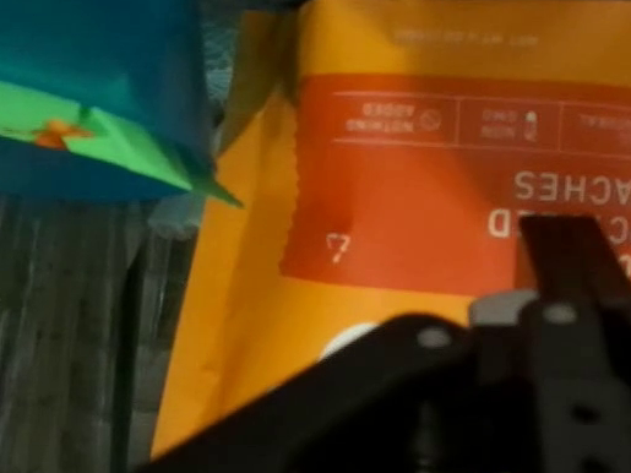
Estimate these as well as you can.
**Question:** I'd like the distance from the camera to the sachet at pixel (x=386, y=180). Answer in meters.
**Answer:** approx. 0.177 meters

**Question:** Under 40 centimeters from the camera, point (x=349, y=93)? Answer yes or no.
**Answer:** yes

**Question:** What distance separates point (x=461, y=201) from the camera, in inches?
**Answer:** approx. 6.8 inches

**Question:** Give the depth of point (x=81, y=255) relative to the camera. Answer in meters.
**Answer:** approx. 0.332 meters

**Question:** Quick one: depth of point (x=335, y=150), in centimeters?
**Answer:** approx. 18.2 centimeters

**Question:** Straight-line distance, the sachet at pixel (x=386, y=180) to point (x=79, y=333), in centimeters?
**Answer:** approx. 19.5 centimeters

